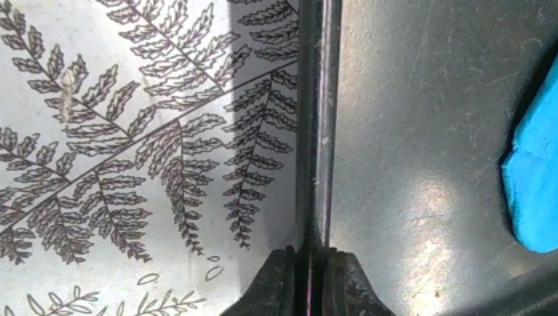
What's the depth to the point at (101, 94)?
4.5 inches
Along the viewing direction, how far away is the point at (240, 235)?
5.7 inches
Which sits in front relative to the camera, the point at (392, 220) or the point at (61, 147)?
The point at (61, 147)
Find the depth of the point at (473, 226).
7.5 inches
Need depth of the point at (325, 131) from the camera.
5.1 inches
